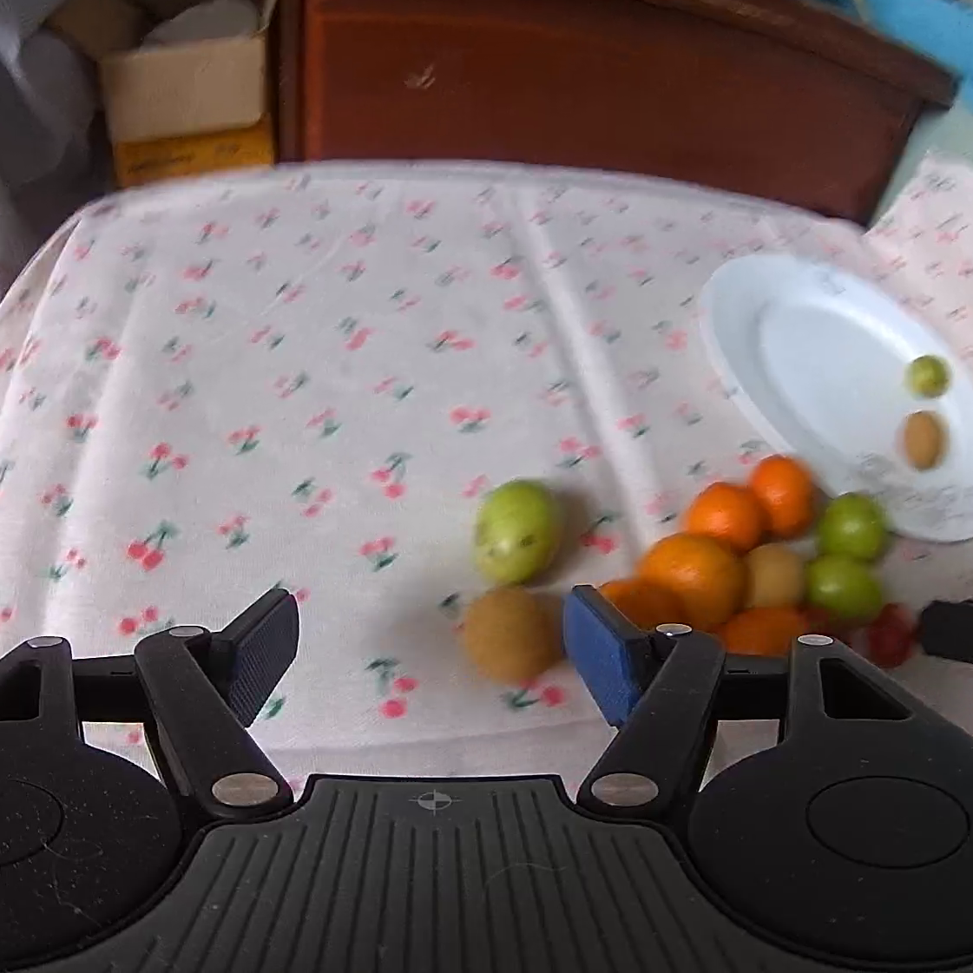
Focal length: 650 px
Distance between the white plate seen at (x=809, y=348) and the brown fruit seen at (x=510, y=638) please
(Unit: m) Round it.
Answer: about 0.25 metres
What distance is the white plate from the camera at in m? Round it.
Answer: about 0.31 metres
